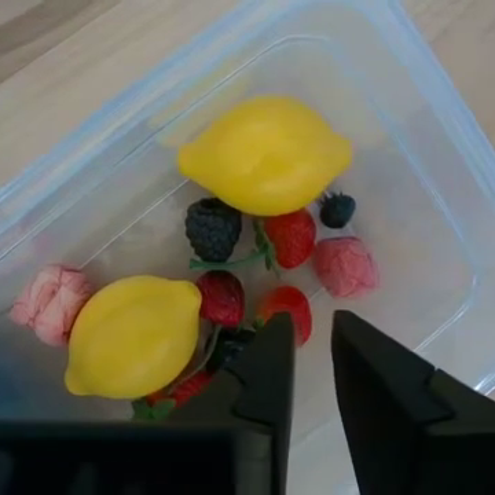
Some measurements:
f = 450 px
Q1. Asked which side of the dark berry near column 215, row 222 the yellow lemon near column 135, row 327 is on, which answer would be the truth, right or left?
A1. left

Q2. If this photo were mirrored left-to-right, would the tupperware then appear to the left of the dark berry?
A2. yes

Q3. Which side of the red strawberry near column 285, row 300, right or left from the camera's view, is nearer to the yellow lemon for a hand to reach in?
A3. left

